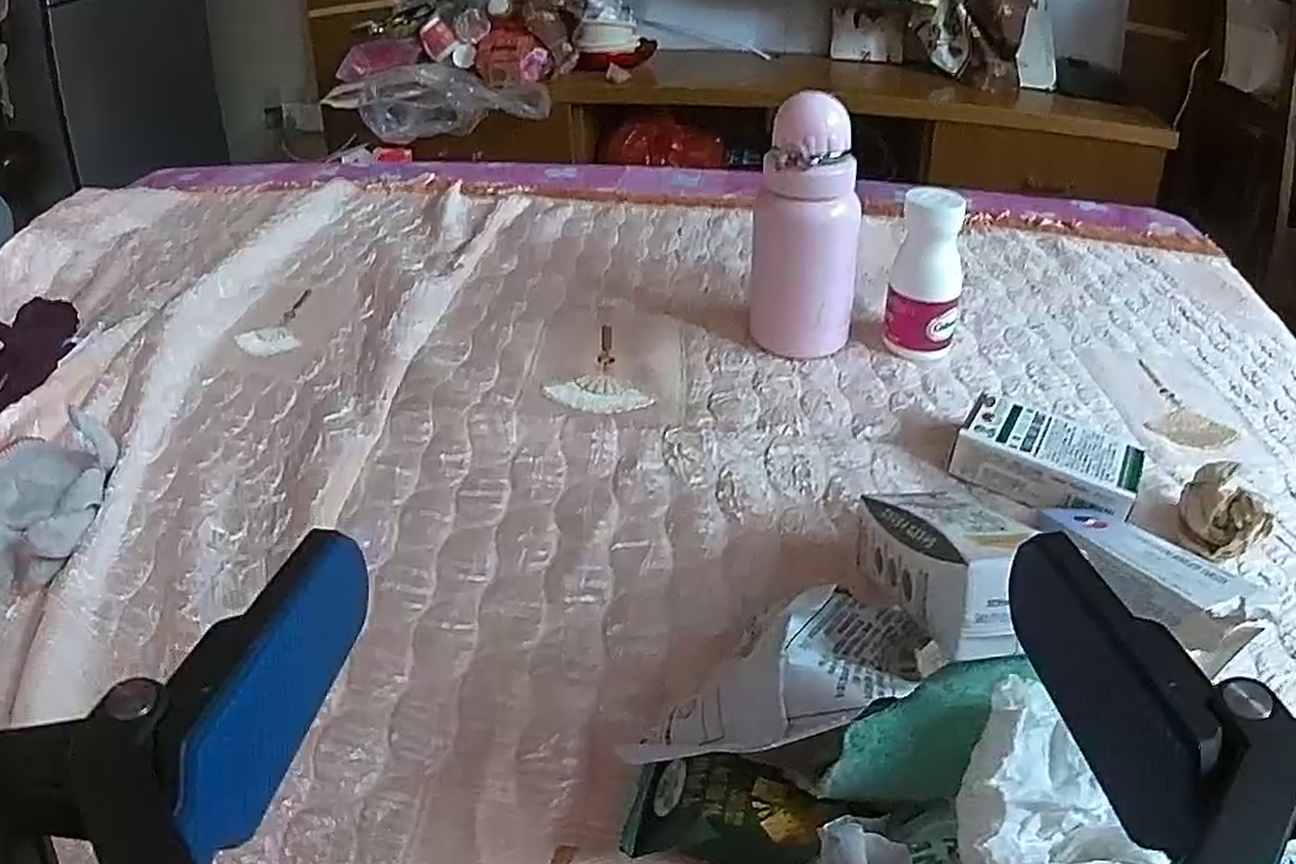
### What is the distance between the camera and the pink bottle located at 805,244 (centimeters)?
around 45.5 cm

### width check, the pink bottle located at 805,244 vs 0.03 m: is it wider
yes

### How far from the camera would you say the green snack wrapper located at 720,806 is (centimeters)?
around 21.1 cm

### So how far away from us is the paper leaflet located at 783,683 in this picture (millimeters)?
around 196 mm

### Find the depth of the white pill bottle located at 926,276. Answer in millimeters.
around 465 mm

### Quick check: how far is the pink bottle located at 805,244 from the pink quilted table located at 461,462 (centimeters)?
around 23.9 cm

